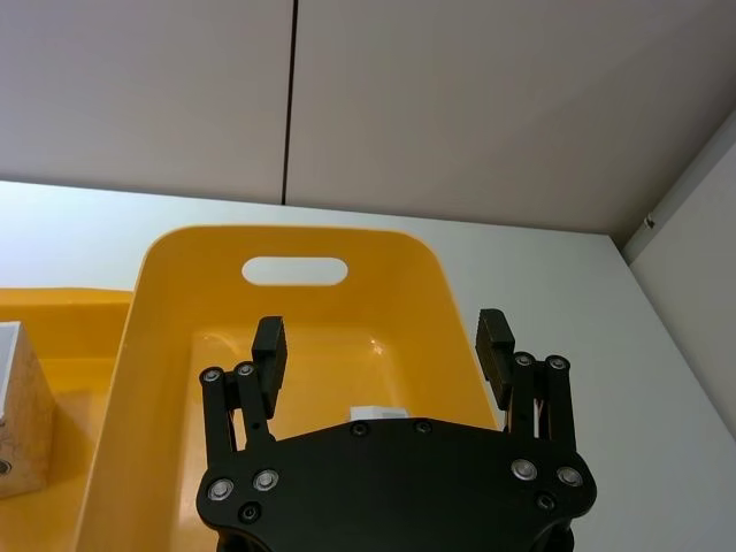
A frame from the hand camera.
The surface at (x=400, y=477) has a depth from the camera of eleven centimetres.
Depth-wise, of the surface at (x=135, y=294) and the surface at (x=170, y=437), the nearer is the surface at (x=135, y=294).
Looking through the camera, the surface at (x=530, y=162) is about fifty-one centimetres away.
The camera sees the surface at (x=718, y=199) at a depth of fifty centimetres.
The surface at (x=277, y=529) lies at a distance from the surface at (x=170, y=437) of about twenty-four centimetres.
